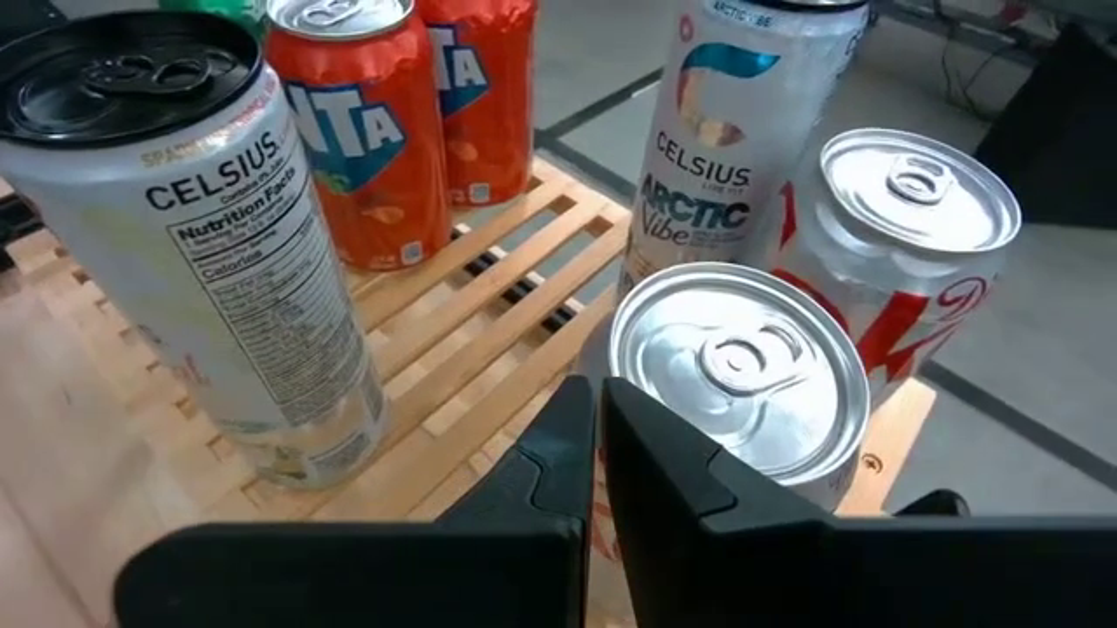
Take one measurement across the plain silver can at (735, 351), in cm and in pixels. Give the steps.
Physical size ≈ 5.4 cm
Edges: (635, 285), (862, 435)
Apparent size = sqrt((862 - 635)^2 + (435 - 285)^2) = 272 px
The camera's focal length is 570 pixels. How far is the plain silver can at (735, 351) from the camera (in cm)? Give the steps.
Distance = focal length * physical size / apparent size = 570 * 5.4 / 272 = 11.3 cm
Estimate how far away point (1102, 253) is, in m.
1.824
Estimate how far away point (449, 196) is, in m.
0.288
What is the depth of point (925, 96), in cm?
233.7
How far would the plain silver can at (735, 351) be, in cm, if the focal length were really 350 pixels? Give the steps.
Distance = focal length * physical size / apparent size = 350 * 5.4 / 272 = 6.9 cm
